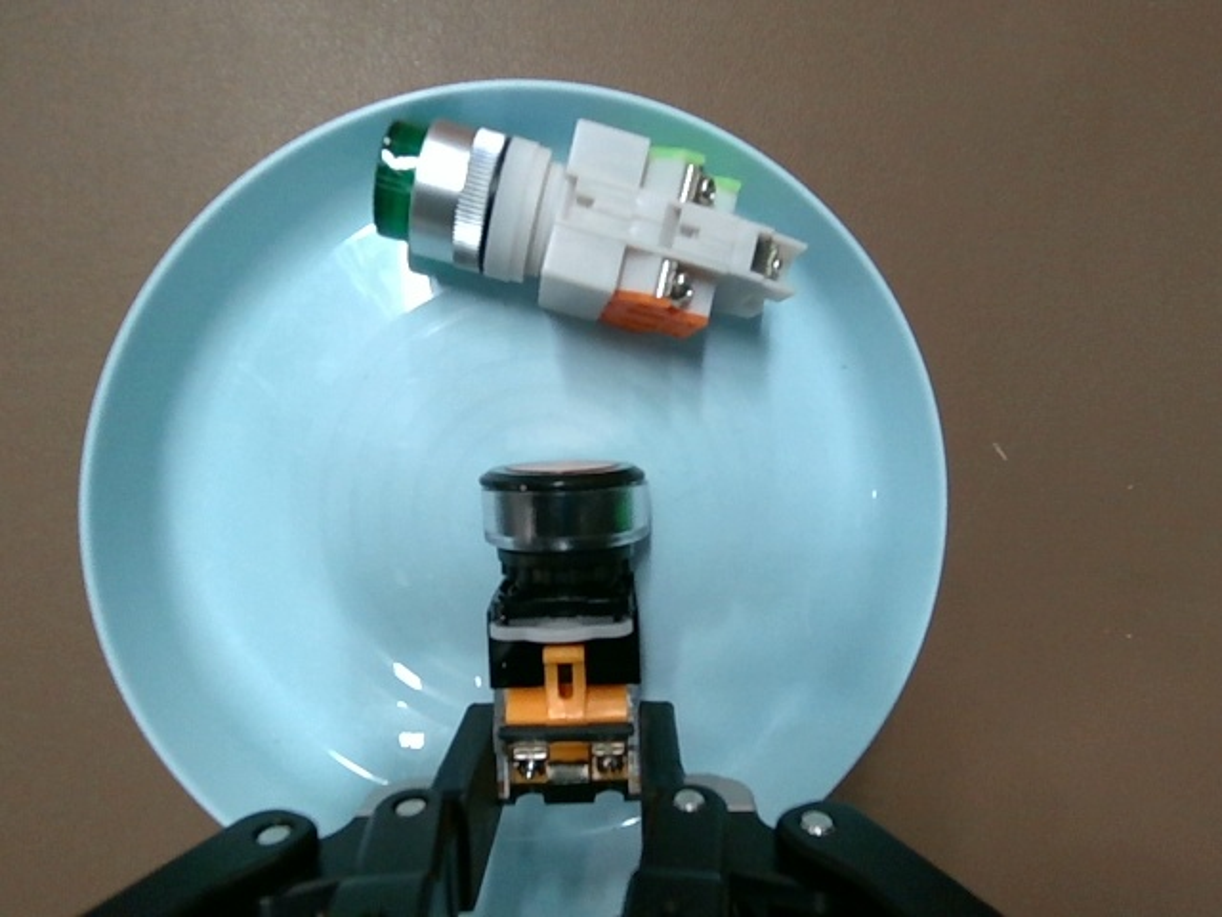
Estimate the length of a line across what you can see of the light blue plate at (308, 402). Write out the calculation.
Real span ≈ 18.2 cm
Edge pixels: (84, 465), (941, 442)
Span in the image = sqrt((941 - 84)^2 + (465 - 442)^2) = 857 px
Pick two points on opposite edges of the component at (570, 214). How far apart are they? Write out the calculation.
Real span ≈ 8.1 cm
Edge pixels: (379, 160), (785, 276)
Span in the image = sqrt((785 - 379)^2 + (276 - 160)^2) = 422 px
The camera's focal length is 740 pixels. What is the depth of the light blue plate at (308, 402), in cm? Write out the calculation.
Depth = focal length * real span / span in the image = 740 * 18.2 / 857 = 15.7 cm
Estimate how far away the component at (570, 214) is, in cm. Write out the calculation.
Depth = focal length * real span / span in the image = 740 * 8.1 / 422 = 14.2 cm
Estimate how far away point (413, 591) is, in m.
0.171
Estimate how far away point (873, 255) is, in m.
0.182
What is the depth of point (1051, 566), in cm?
19.6
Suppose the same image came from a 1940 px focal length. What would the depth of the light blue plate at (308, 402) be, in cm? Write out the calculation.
Depth = focal length * real span / span in the image = 1940 * 18.2 / 857 = 41.2 cm
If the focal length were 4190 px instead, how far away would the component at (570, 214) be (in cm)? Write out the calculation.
Depth = focal length * real span / span in the image = 4190 * 8.1 / 422 = 80.4 cm
